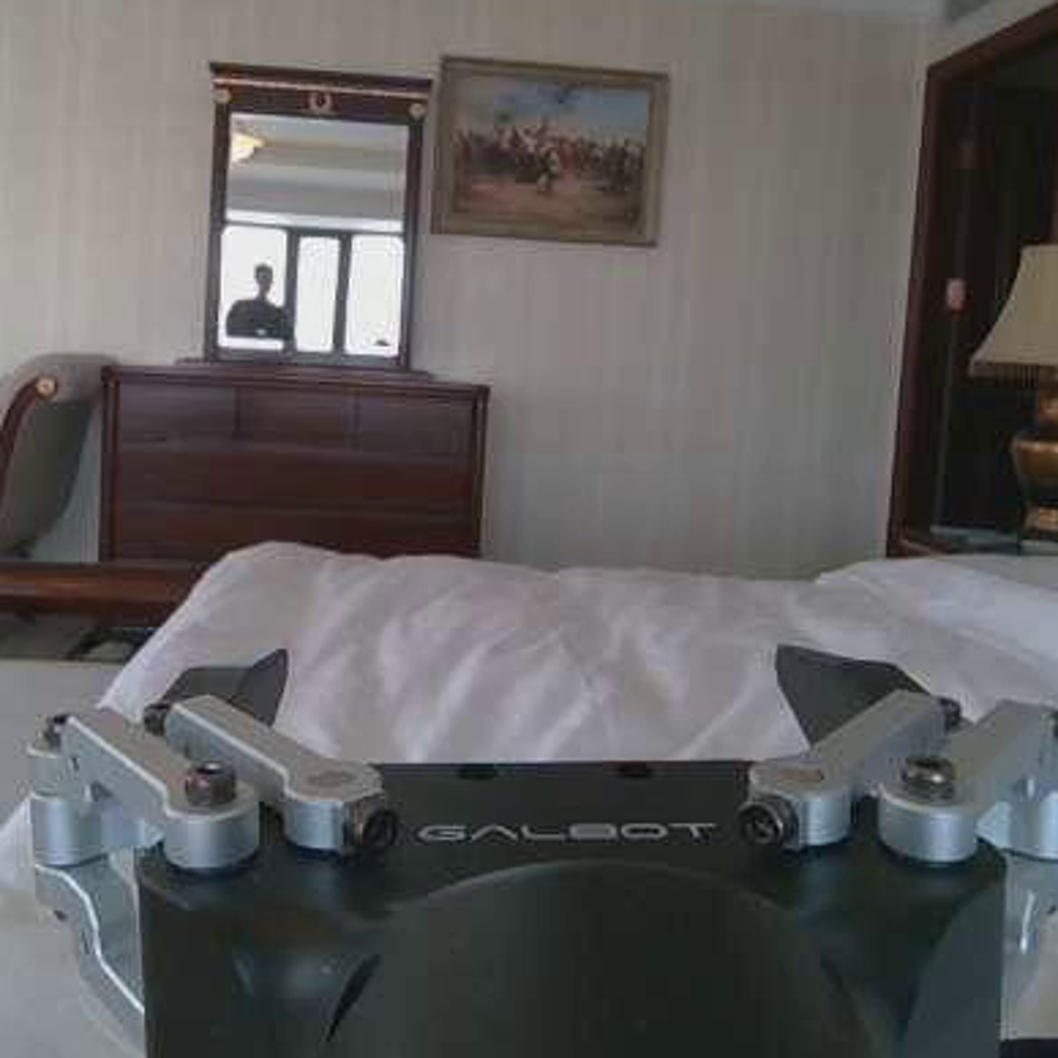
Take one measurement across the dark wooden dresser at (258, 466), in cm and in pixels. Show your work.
Physical size ~ 113.4 cm
Opposite edges: (104, 460), (479, 476)
Size in the image = sqrt((479 - 104)**2 + (476 - 460)**2) = 375 px
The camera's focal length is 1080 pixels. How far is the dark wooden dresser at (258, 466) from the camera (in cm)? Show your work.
Depth = focal length * physical size / size in the image = 1080 * 113.4 / 375 = 326.6 cm
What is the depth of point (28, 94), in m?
3.596
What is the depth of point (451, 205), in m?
3.756
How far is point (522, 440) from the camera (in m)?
3.853
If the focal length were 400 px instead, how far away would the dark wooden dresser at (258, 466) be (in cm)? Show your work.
Depth = focal length * physical size / size in the image = 400 * 113.4 / 375 = 121.0 cm
